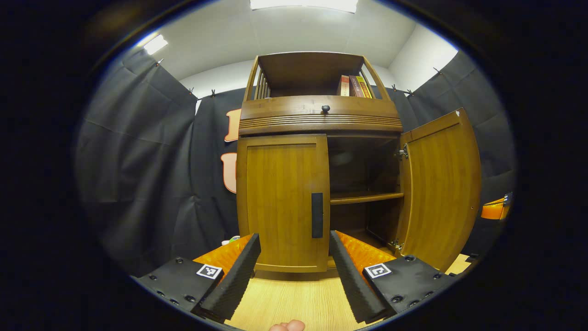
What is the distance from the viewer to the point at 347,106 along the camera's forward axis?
431 mm

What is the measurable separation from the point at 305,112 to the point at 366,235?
740 millimetres

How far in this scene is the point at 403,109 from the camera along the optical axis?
91.2 centimetres

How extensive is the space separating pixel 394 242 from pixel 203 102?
1.731 meters

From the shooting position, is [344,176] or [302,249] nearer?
[302,249]

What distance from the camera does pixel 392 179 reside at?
475 millimetres

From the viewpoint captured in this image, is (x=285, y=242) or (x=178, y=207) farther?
(x=178, y=207)

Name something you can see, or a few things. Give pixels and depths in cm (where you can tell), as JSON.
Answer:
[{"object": "table", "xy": [298, 303]}, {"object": "wooden shoe cabinet", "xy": [319, 119], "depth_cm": 43.0}, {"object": "black vertical handle", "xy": [317, 214], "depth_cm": 37.1}]

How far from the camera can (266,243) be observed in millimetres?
405

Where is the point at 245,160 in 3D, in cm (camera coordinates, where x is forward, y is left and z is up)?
(43.4, 14.5, 2.5)

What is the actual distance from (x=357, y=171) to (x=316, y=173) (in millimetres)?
425

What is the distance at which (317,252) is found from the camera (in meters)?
0.387

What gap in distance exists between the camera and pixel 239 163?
434 mm

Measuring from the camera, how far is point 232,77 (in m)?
1.729

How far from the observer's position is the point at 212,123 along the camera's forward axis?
105.8cm

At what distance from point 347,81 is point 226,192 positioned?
3.665 ft

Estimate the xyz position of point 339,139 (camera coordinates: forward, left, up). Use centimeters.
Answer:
(45.4, -15.3, 10.6)

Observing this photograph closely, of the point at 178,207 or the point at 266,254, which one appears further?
the point at 178,207
